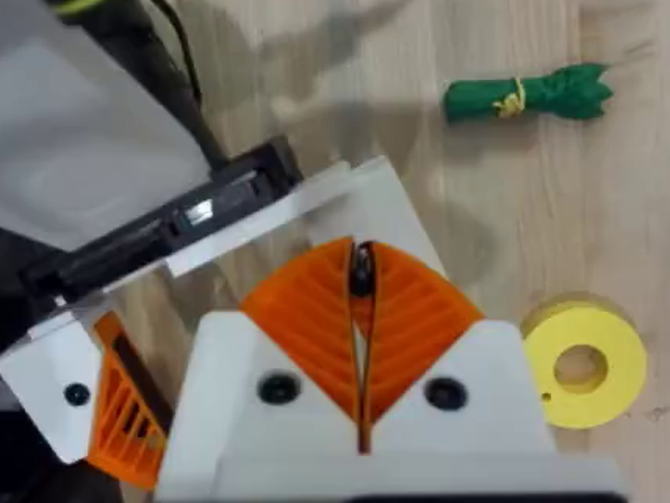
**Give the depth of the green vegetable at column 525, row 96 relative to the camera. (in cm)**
35.0 cm or so.

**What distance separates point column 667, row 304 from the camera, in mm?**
Somewhere near 396 mm.

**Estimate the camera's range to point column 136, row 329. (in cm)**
Roughly 41.8 cm.

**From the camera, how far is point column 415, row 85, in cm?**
The camera is 37.1 cm from point column 415, row 85.

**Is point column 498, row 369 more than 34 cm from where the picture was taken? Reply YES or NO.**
NO

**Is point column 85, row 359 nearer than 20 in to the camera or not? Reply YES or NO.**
YES

